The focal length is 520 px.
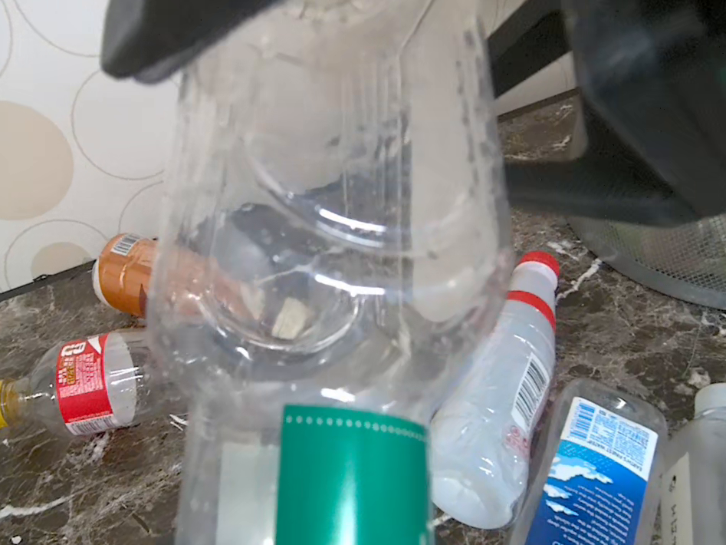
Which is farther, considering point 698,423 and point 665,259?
point 665,259

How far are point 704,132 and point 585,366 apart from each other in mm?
315

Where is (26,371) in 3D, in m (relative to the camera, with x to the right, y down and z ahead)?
(-0.270, 0.074, 0.380)

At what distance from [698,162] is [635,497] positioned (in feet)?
0.70

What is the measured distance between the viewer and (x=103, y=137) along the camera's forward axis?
44.1 cm

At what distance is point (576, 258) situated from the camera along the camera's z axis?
17.68 inches

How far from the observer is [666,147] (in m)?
0.09

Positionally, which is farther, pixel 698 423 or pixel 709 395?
pixel 709 395

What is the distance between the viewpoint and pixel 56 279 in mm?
457

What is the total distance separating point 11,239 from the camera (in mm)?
448

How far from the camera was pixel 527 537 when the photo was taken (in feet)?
0.82

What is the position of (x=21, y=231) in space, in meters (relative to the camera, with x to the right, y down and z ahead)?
(-0.324, -0.036, 0.449)

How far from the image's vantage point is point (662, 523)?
28.7 cm

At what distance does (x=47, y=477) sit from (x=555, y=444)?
1.041 feet

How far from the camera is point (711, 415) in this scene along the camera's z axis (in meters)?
0.31

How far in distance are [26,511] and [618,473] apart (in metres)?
0.35

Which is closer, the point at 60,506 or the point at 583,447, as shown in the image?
the point at 583,447

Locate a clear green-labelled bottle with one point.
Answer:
[332, 291]
